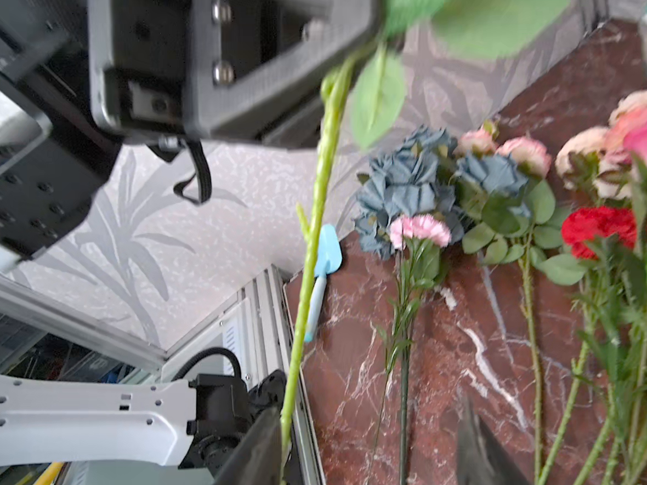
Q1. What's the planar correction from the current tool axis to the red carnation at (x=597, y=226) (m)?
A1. 0.215m to the right, 0.075m down

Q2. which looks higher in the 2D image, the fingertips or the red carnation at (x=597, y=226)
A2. the red carnation at (x=597, y=226)

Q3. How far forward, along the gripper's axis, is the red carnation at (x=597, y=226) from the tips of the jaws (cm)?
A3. around 24.4cm

